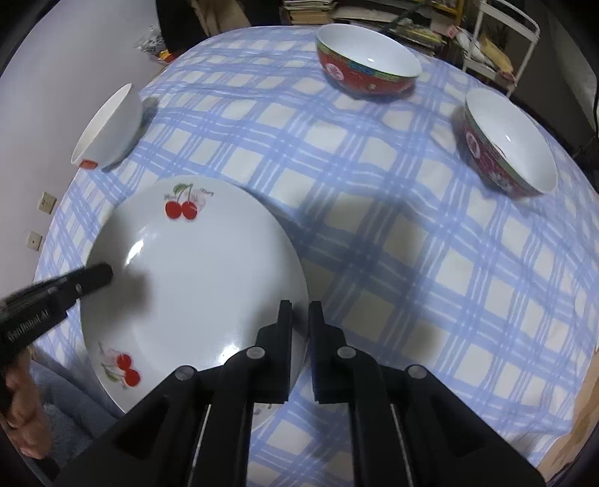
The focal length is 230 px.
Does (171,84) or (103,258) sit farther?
(171,84)

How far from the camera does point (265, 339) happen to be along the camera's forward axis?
91 mm

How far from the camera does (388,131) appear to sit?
0.172 m

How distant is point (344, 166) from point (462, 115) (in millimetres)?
158

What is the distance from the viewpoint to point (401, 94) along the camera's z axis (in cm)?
18.9

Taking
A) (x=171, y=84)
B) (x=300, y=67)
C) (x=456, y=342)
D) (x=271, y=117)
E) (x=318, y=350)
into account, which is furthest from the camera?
(x=171, y=84)

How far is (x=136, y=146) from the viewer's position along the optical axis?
225 millimetres

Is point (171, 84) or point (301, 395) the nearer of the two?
point (301, 395)

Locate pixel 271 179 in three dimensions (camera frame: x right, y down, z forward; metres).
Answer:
(-0.022, -0.055, 0.177)

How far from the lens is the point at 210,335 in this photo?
5.78 inches

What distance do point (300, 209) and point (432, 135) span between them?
137 millimetres

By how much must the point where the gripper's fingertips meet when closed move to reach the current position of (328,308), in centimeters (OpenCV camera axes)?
(1.8, 0.2, 1.6)

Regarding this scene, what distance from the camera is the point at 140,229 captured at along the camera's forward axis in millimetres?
160

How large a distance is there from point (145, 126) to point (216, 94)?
0.375 feet

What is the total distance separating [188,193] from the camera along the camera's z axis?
153 millimetres

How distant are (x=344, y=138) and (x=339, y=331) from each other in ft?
0.501

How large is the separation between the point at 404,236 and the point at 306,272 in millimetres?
71

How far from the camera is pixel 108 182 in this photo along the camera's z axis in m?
0.221

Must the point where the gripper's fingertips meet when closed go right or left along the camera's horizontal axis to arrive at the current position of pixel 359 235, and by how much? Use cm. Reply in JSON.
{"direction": "right", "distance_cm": 4.0}

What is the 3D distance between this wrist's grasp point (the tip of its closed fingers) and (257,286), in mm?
34

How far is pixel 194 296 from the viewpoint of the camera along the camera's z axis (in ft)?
0.507

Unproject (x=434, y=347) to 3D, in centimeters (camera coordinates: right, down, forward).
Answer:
(9.3, 6.8, 12.8)

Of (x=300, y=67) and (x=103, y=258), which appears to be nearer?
(x=103, y=258)

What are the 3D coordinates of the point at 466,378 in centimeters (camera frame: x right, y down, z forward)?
(12.3, 9.6, 11.5)

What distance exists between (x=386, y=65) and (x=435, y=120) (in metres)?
0.089

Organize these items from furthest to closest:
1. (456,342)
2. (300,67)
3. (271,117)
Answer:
(300,67) > (271,117) > (456,342)

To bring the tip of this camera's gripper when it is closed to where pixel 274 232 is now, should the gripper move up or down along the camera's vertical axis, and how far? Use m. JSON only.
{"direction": "up", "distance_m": 0.046}
